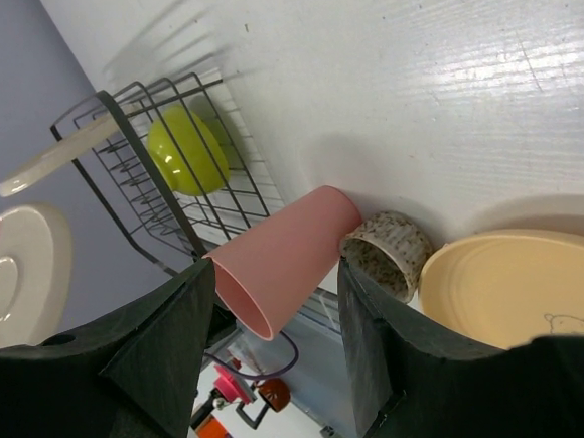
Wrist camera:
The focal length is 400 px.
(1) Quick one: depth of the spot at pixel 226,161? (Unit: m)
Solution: 0.432
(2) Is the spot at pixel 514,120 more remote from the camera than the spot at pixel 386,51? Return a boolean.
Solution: False
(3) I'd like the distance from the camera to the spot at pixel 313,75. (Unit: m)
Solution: 0.293
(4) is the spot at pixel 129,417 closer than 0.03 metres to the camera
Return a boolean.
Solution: False
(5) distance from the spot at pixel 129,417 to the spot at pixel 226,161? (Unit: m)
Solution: 0.377
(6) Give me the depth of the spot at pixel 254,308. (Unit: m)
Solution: 0.356
